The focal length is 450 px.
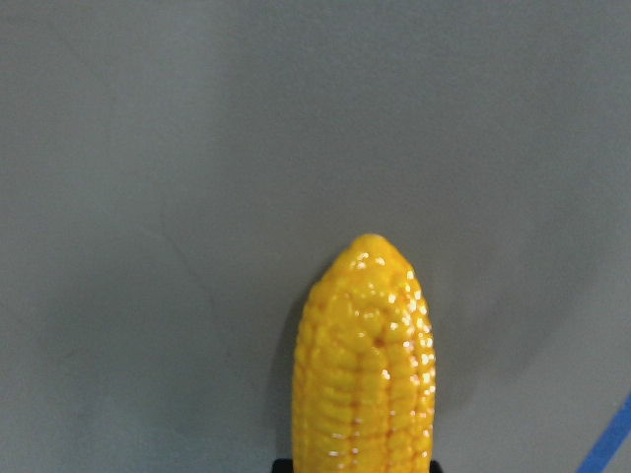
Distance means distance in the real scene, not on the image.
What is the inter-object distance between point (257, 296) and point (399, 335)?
0.048 metres

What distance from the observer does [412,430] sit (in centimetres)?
13.1

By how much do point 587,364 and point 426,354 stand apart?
75mm

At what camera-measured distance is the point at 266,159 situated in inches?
5.32

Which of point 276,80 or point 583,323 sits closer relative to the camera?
point 276,80

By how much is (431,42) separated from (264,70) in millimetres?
48

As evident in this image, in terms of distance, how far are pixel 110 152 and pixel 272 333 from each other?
2.98 inches

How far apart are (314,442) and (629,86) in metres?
0.141

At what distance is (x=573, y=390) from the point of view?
168mm

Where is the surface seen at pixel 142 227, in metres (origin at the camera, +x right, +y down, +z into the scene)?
(-0.053, -0.002, 0.139)

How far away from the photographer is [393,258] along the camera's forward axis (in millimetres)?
137

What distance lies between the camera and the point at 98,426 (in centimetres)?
16.2

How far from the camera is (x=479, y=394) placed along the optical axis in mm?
166

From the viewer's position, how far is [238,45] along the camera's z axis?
0.124 meters

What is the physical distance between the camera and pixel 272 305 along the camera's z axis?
150 mm

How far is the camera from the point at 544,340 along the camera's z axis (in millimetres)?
161

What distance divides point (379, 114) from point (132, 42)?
0.232ft

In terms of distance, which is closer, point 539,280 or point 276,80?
point 276,80

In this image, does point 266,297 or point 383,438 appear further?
point 266,297

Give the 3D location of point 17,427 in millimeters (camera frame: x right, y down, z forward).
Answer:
(-106, 68, 160)

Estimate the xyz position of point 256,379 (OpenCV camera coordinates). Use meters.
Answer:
(-0.021, 0.051, 0.159)
